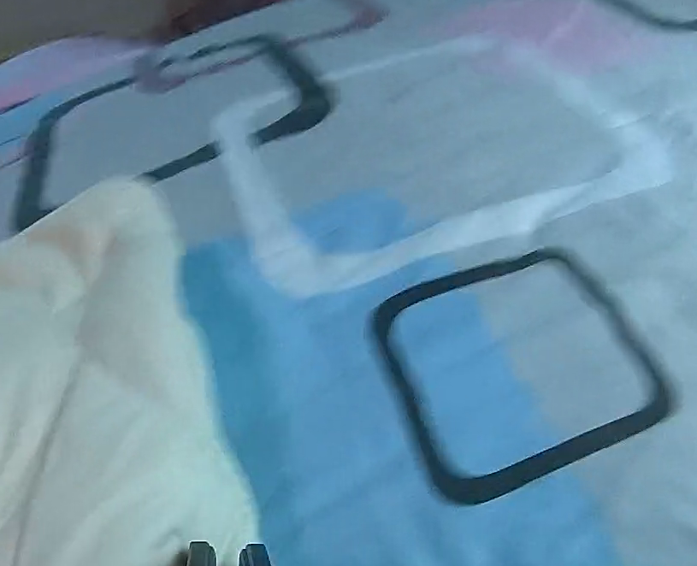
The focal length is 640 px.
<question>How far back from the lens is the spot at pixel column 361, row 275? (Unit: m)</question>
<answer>0.29 meters, roughly.</answer>
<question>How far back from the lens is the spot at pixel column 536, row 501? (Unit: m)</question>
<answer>0.20 meters, roughly.</answer>
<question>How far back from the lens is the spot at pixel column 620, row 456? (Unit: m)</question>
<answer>0.20 meters, roughly.</answer>
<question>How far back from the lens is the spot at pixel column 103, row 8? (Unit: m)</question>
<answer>1.70 meters, roughly.</answer>
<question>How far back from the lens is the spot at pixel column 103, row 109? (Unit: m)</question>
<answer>0.53 meters, roughly.</answer>
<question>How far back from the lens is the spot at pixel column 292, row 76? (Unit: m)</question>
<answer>0.48 meters, roughly.</answer>
